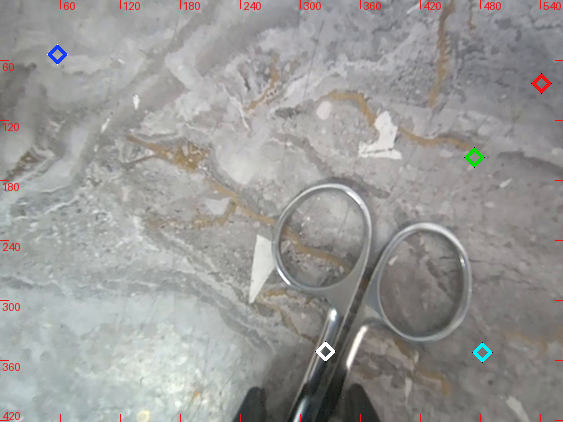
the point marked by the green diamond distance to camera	3.6 in
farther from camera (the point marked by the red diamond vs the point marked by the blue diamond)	the point marked by the blue diamond
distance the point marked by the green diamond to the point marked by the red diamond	1.1 in
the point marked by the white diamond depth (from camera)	3.8 in
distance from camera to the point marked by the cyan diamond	3.6 in
